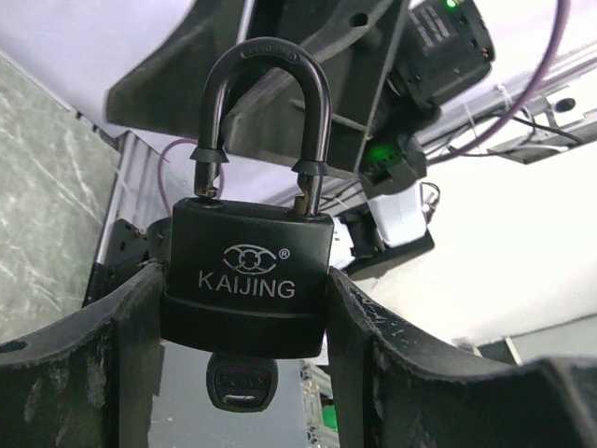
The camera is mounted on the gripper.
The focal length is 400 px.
Work out how far the spot at pixel column 476, row 267 is from the spot at pixel column 301, row 296. Report lengths in meters. Digits only. -> 1.65
Work out how far the spot at pixel column 423, row 285 is from the spot at pixel column 529, row 176. Report lengths in meters. Digits only. -> 0.64
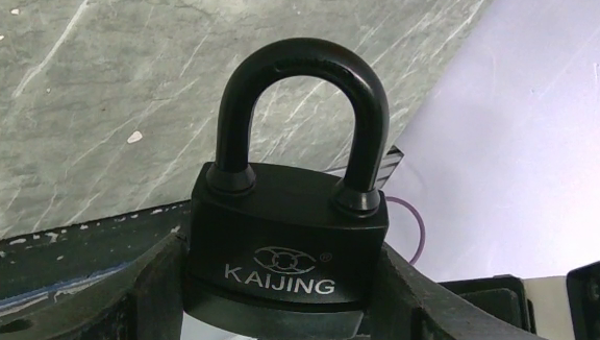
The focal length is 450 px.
Work out how far the spot at pixel column 513, row 227 is from the spot at pixel column 564, row 125. Report lengths in meters. Digits only. -> 0.15
Work out how far the spot at pixel column 559, row 287 is from the spot at pixel column 190, row 40. Report lengths in meters. Digits only. -> 0.24
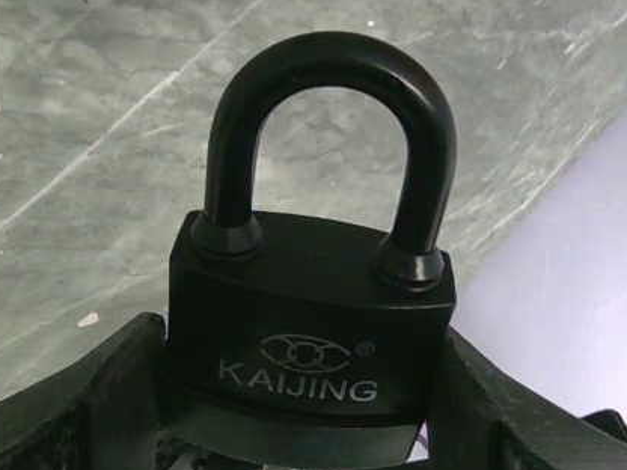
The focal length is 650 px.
Work out how far the spot at pixel column 56, row 94 is from the spot at pixel column 115, row 386. Report lengths in meters. Digits only. -> 0.14
Work out how far the spot at pixel column 306, row 177 is from the spot at pixel column 516, row 65. Report lengths in meters. Digits only. -> 0.16
